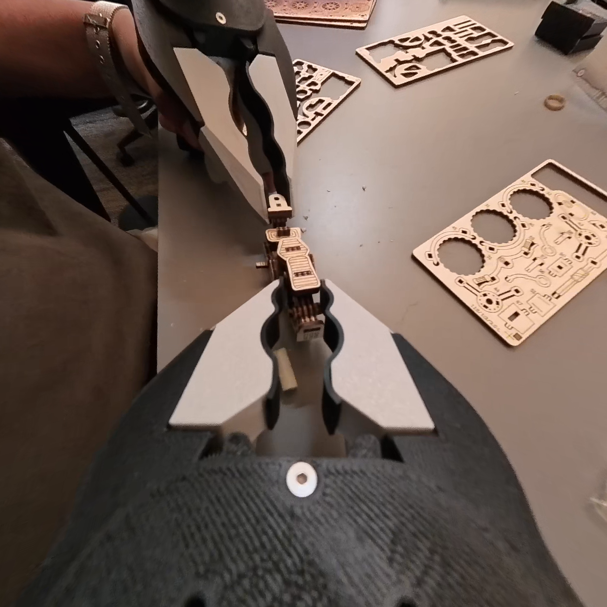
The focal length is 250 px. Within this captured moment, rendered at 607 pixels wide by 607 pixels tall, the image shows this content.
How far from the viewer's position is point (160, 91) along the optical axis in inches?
6.95

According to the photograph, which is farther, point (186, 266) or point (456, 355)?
point (186, 266)

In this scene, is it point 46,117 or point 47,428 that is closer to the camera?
point 47,428

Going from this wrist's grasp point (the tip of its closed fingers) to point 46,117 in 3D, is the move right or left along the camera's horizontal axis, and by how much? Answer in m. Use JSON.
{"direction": "left", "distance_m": 0.279}

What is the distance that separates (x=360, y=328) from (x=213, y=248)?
0.507ft

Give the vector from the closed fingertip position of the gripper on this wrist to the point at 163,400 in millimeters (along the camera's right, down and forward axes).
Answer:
(-38, 41, -84)

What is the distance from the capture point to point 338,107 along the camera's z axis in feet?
0.900

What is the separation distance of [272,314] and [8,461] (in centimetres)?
13.7

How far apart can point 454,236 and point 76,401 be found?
27.1 cm

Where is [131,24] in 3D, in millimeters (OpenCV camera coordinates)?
(-125, -203, 185)

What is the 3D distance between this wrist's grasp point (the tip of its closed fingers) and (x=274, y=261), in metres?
0.026

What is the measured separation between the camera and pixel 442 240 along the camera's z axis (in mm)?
195

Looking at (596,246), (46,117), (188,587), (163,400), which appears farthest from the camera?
(46,117)

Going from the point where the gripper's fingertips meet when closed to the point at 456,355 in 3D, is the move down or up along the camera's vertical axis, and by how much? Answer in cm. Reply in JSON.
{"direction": "down", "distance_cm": 4.8}

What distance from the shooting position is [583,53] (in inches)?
11.57

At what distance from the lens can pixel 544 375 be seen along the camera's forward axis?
0.156 meters

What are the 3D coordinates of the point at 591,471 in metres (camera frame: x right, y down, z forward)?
(0.153, 0.089, 0.135)

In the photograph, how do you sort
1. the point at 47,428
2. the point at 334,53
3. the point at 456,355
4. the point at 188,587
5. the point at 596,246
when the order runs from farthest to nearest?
the point at 334,53, the point at 596,246, the point at 456,355, the point at 47,428, the point at 188,587

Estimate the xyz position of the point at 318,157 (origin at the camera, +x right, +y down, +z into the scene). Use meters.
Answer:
(0.014, -0.139, 0.244)

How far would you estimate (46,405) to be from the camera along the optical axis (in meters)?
0.132

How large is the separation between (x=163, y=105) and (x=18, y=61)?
0.541 feet

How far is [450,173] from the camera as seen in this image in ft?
0.747

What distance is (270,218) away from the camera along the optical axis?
170 millimetres

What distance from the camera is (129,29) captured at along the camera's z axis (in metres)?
0.185

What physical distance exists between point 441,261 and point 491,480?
167mm

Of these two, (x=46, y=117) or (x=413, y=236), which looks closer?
(x=413, y=236)
